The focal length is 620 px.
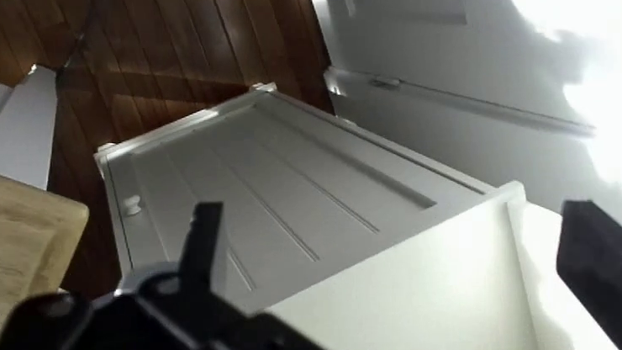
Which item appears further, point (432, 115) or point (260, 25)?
point (260, 25)

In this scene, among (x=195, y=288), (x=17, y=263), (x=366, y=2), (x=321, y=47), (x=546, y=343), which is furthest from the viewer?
(x=321, y=47)

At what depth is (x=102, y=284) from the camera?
4.543ft

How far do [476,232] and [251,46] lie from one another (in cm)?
89.5

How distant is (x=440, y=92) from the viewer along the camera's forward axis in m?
1.022

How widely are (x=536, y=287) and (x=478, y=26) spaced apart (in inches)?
15.08

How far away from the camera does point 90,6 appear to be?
122.0 cm

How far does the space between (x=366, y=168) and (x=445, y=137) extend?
0.325 metres

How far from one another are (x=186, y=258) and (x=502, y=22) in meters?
0.763

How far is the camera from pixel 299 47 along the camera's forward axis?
4.660ft

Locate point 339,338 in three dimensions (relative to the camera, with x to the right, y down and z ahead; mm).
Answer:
(25, 150, 574)

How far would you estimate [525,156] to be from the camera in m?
0.878

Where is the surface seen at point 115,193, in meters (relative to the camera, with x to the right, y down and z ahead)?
(-0.319, 0.029, 0.989)

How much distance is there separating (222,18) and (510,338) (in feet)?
3.068

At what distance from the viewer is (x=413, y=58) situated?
1.063 metres

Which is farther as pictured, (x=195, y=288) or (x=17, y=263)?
(x=17, y=263)

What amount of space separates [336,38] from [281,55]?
0.470 feet

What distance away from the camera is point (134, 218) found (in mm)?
863

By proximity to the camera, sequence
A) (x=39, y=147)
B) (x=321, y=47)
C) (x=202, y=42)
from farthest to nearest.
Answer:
(x=321, y=47) > (x=202, y=42) > (x=39, y=147)

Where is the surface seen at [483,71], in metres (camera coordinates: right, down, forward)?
(0.244, -0.148, 0.889)

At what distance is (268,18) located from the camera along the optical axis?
1.373 m

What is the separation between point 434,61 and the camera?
1.008m

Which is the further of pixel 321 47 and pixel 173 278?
pixel 321 47
